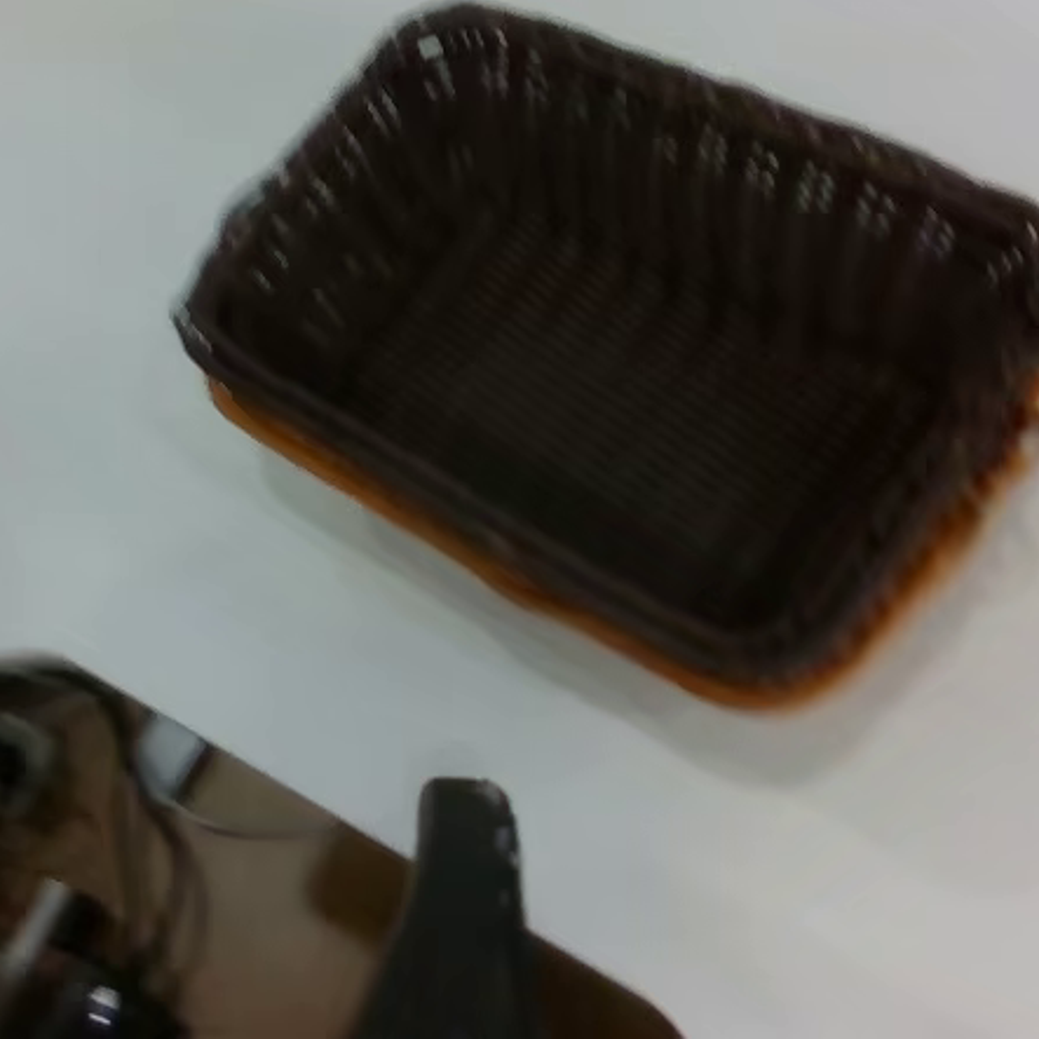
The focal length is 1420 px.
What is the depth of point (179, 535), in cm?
71.8
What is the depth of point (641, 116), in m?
0.612
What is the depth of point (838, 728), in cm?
57.2
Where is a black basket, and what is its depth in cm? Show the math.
Location: (632, 362)
Edge pixels: (309, 134), (974, 505)
Size in pixels = √((974 − 309)² + (505 − 134)²) = 761 px
True size ≈ 32.1 cm
Distance = focal length × true size / size in pixels = 1420 × 32.1 / 761 = 59.9 cm
